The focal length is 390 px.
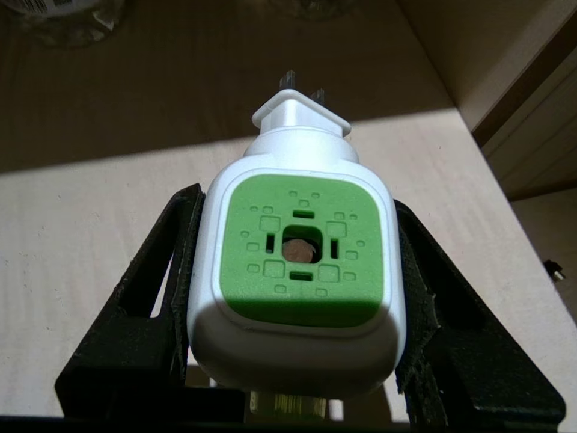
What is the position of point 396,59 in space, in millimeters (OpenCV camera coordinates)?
(68, -100, 254)

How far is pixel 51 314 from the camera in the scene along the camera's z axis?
166mm

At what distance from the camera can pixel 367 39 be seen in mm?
261

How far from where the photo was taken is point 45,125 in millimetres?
209

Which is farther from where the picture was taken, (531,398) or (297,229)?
(297,229)

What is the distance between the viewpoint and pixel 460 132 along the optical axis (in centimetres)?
23.2

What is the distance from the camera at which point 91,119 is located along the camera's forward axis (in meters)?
0.214

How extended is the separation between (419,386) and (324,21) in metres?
0.250

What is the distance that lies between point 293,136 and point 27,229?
0.505 ft

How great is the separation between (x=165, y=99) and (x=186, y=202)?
145mm

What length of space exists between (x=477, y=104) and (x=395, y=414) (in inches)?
6.56

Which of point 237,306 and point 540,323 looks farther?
point 540,323

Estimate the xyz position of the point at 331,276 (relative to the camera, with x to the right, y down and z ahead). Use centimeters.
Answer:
(0.8, 1.2, 8.1)

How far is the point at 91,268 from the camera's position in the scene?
0.177 metres

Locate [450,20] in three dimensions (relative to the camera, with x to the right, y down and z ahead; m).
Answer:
(0.092, -0.112, 0.233)

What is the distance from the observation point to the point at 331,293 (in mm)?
80

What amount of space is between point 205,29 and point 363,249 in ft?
0.737

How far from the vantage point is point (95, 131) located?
0.210 metres

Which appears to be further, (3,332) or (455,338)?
(3,332)

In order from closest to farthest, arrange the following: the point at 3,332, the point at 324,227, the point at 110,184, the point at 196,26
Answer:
1. the point at 324,227
2. the point at 3,332
3. the point at 110,184
4. the point at 196,26

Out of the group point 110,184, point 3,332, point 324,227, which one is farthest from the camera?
point 110,184

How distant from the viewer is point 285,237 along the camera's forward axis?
0.288 ft

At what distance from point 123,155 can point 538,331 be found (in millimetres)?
221
